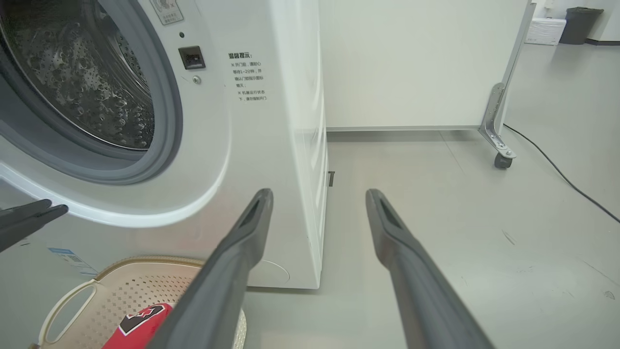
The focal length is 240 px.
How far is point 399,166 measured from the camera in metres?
0.80

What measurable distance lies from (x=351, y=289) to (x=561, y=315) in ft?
1.23

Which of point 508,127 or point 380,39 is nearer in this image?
point 380,39

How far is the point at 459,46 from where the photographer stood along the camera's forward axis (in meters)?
0.68

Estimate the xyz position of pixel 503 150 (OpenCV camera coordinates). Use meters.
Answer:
(0.601, -0.136, 0.718)

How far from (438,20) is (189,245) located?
843 mm

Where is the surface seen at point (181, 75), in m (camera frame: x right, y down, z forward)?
(-0.131, -0.121, 0.239)

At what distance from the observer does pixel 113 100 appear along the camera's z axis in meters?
0.55

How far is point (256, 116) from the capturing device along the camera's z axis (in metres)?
0.24

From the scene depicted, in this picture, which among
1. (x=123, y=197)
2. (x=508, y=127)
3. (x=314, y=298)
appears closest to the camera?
(x=123, y=197)

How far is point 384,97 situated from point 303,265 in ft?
2.12

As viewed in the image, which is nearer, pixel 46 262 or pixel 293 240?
pixel 293 240

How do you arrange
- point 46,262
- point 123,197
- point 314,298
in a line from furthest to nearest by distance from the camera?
point 46,262
point 314,298
point 123,197

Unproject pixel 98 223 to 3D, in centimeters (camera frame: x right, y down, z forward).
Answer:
(-34.5, 4.9, 37.8)

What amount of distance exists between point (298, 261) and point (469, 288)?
0.34 metres

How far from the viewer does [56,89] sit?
42.8cm

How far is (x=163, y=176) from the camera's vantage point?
1.075ft

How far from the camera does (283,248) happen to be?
1.261 ft

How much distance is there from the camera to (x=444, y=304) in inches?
2.30

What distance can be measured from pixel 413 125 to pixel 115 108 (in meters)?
0.88

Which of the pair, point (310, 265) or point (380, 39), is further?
point (380, 39)

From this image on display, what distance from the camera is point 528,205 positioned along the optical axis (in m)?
0.60

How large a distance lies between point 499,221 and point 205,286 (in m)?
0.71
